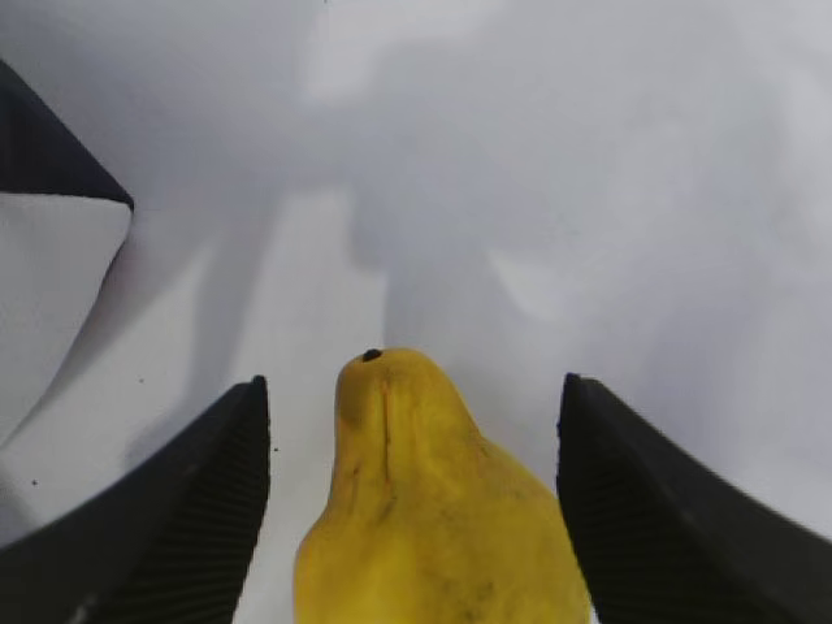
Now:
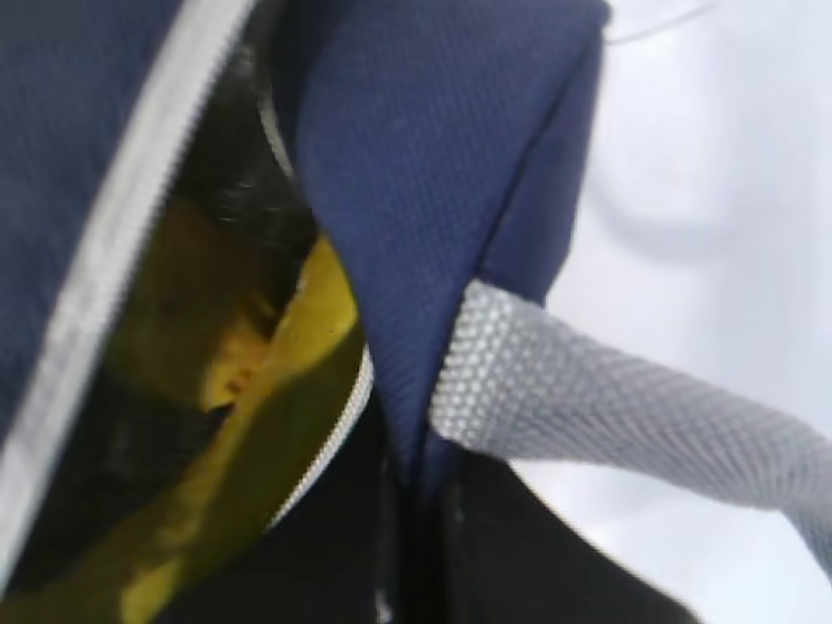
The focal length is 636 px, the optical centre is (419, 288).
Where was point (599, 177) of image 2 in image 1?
[519, 360]
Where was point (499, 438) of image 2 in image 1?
moved
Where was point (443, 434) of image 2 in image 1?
moved
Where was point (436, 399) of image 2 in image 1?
moved
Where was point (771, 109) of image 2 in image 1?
[780, 303]
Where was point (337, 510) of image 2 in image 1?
on the gripper
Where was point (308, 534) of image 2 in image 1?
on the gripper
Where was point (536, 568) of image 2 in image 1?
on the gripper
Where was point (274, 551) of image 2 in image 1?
on the gripper
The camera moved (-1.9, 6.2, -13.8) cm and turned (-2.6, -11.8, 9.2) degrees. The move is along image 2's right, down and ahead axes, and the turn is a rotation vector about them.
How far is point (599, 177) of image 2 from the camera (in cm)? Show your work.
Same point in image 1: (519, 360)
Lens distortion: small
Corrected for the turn = (519, 360) rotated by (2.6, 11.8, -9.2) degrees = (667, 306)
Disparity in y = 306 - 177 = 129 px
Pixels from centre = 306 - 288 = 18 px
Depth = (focal length * move down - pixels from centre * move ahead) / disparity = (636 * 6.2 - 18 * (-13.8)) / 129 = (3943.2 - (-248.4)) / 129 = 4191.6 / 129 = 32.5 cm
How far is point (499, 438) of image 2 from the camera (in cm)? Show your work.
Same point in image 1: it moved, so can't triangulate
Estimated depth: about 9.1 cm
